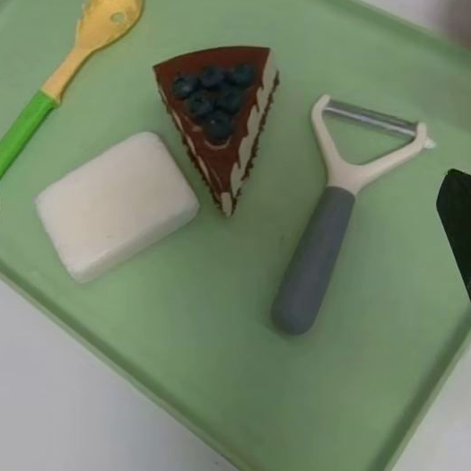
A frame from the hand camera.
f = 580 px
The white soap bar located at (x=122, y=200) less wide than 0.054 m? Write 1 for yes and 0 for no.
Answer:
0
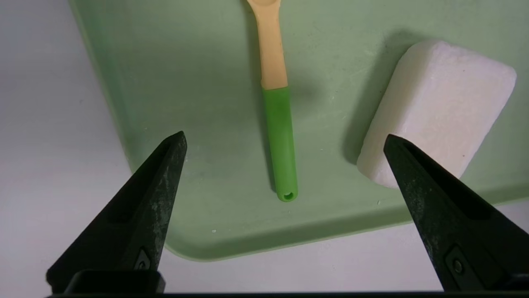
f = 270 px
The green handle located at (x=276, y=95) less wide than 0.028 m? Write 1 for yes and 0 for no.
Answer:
1
